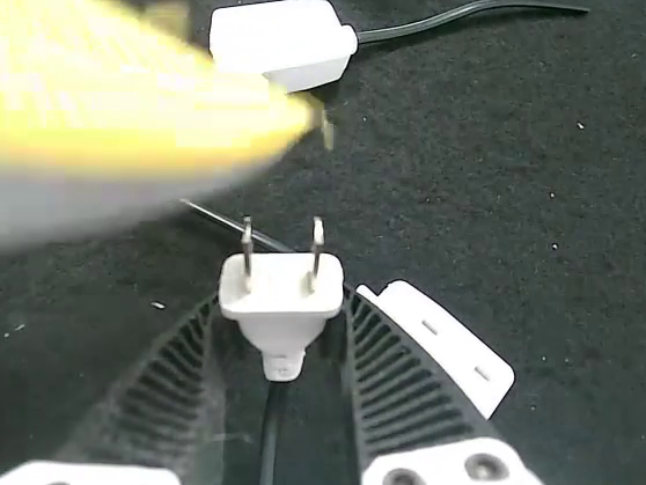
Check which of the white block at (x=440, y=345) and point (x=493, y=305) is farther from the camera.
point (x=493, y=305)
What is the depth value of the white outlet socket at (x=280, y=41), in centimetres? Number only.
19.2
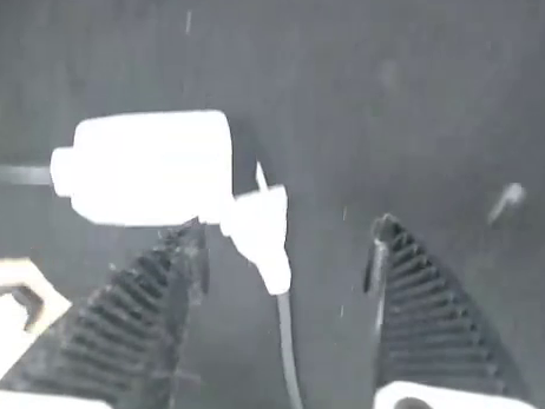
What is the depth value of the plug at (x=258, y=225), in centimetres? Number only.
20.0
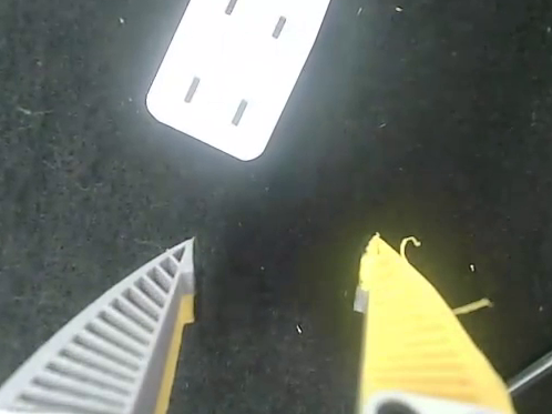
What is the depth value of the white outlet socket at (x=242, y=59), in centimetres? Number only.
11.0
